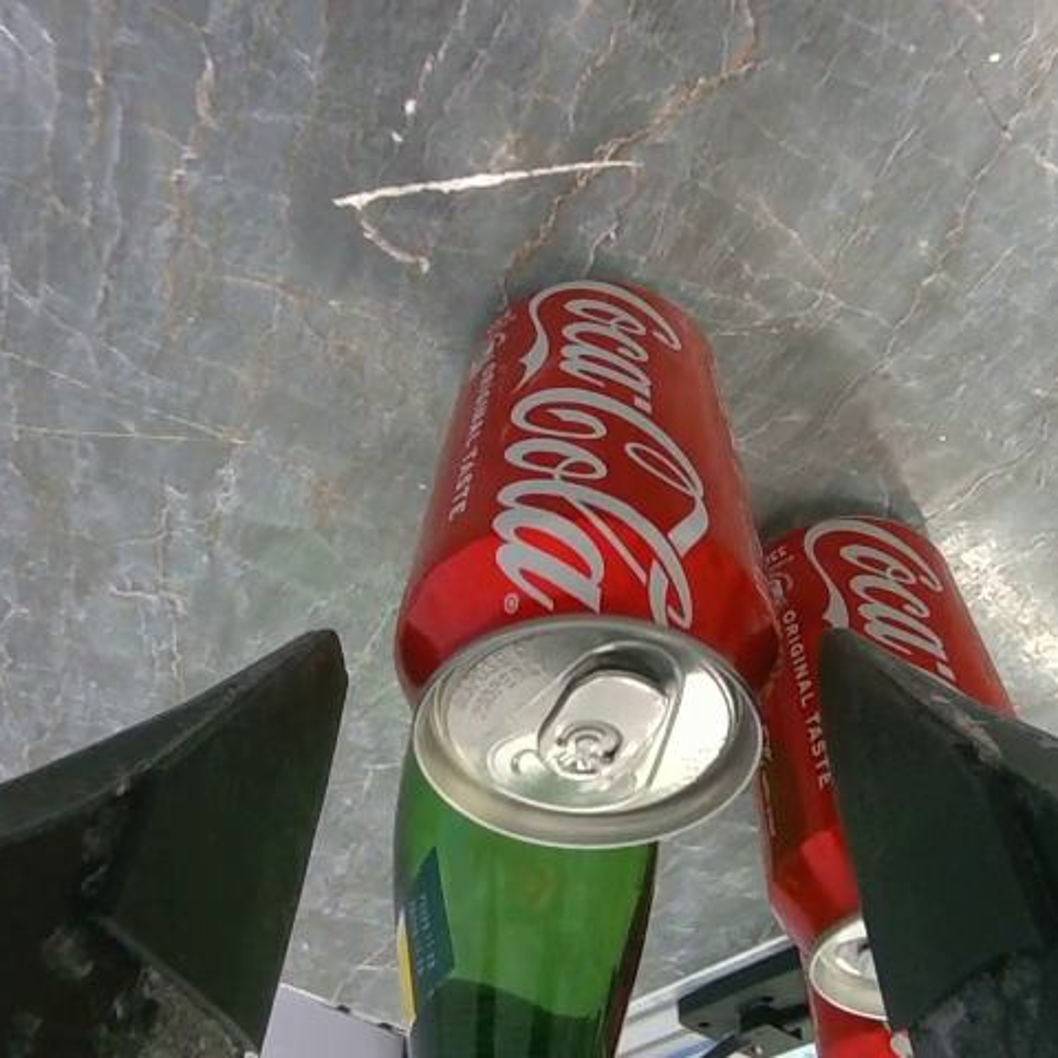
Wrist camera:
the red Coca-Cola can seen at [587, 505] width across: 5.7 cm
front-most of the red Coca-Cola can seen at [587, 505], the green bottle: the red Coca-Cola can
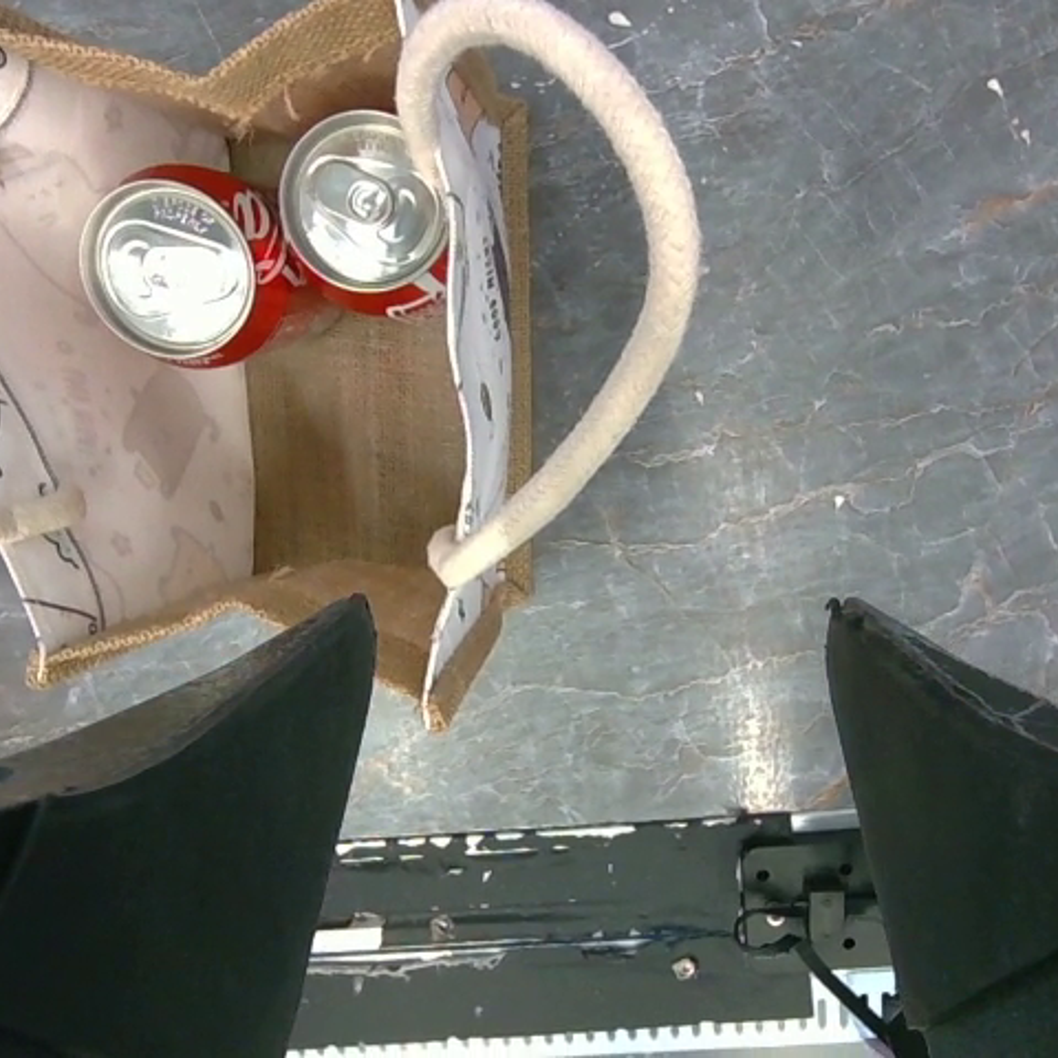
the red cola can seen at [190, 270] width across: 6.4 cm
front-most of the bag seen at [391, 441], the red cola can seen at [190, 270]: the red cola can
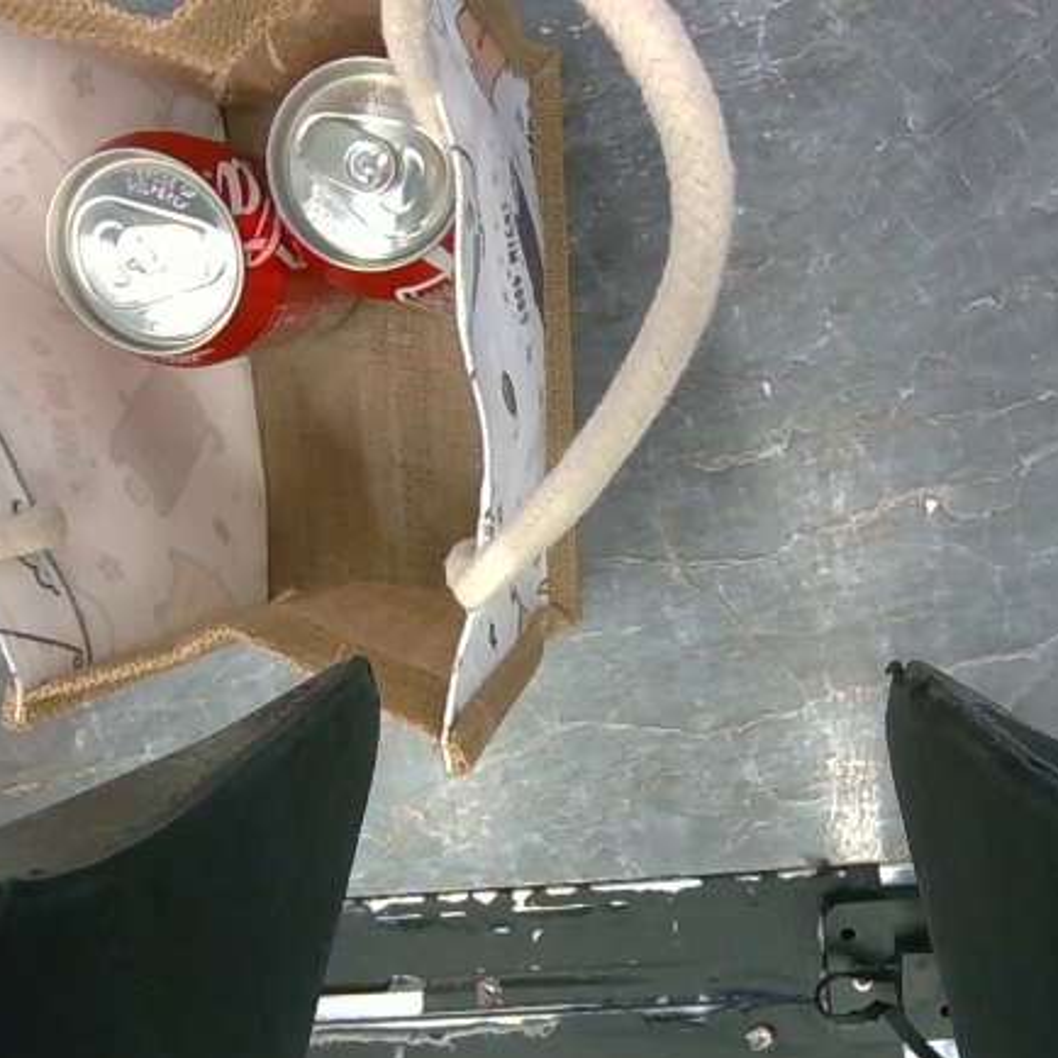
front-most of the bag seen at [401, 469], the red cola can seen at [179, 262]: the red cola can
